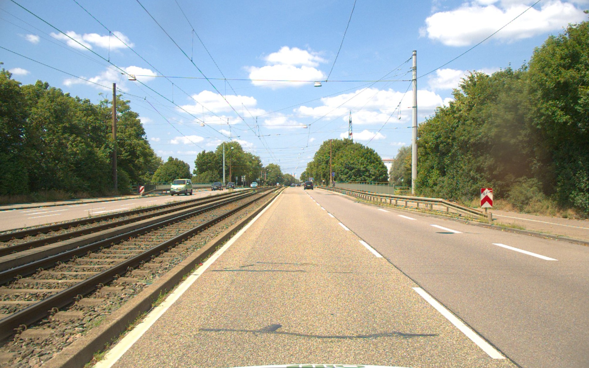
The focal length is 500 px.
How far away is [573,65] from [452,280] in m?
15.4

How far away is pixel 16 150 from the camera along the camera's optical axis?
45.9 m

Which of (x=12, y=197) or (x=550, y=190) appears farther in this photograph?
(x=12, y=197)

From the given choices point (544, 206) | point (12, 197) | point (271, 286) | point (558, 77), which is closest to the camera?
point (271, 286)

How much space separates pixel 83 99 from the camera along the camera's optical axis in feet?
178

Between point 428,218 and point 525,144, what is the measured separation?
289 inches

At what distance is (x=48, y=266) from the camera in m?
8.55

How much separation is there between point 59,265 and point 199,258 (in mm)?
2480

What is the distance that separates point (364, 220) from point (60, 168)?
35892mm

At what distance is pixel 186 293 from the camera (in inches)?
261

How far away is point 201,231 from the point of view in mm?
14463

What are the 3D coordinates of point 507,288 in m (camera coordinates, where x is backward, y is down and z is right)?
(-7.21, 1.50, 3.03)

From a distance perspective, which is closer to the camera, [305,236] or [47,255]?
[47,255]

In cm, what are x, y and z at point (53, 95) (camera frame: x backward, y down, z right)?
(-4540, -748, -2255)

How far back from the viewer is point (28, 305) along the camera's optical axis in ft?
19.4

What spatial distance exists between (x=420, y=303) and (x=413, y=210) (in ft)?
70.5

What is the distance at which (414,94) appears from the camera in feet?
140

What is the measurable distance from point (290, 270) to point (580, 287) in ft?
14.6

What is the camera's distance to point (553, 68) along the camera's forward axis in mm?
19388

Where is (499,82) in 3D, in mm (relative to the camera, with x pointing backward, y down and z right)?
(-30329, -5781, 12249)

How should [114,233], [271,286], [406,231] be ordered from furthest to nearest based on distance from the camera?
[406,231] > [114,233] > [271,286]

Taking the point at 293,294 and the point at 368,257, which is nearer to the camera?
the point at 293,294

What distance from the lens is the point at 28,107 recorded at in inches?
1623
